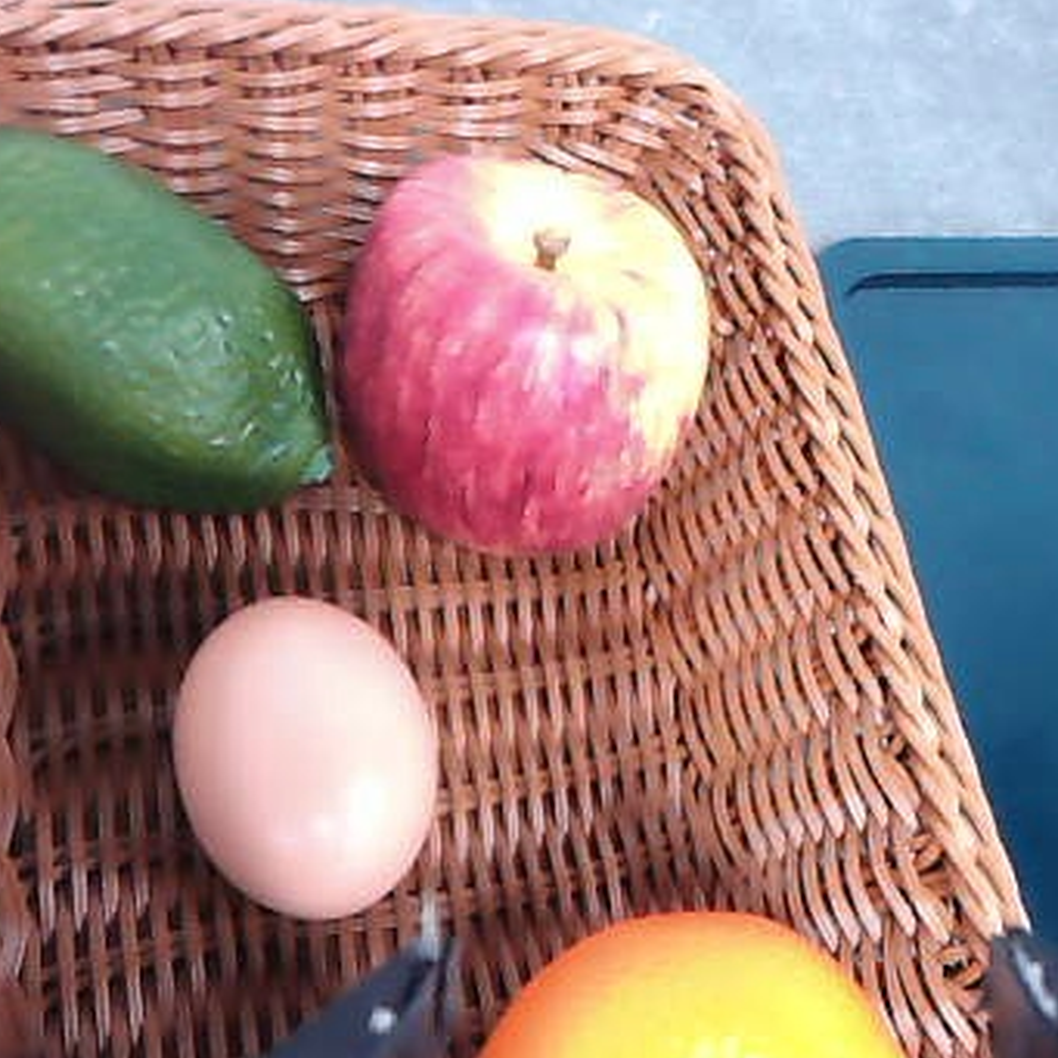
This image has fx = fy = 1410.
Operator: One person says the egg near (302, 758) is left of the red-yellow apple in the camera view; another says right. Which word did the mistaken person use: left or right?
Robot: right
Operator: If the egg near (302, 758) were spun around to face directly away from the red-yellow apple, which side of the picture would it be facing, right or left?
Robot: left
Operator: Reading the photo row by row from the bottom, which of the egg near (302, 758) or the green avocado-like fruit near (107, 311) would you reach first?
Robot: the egg
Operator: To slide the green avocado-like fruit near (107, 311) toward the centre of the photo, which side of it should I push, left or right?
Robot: left
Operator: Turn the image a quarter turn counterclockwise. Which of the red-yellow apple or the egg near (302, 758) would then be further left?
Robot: the red-yellow apple
